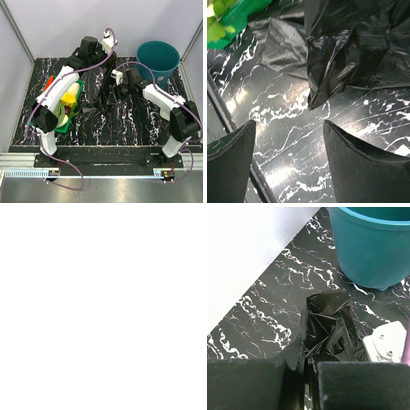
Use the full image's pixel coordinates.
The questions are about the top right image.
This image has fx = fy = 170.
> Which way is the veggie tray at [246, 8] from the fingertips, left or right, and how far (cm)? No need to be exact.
8 cm left
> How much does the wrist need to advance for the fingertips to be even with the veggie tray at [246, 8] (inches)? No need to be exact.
9 in
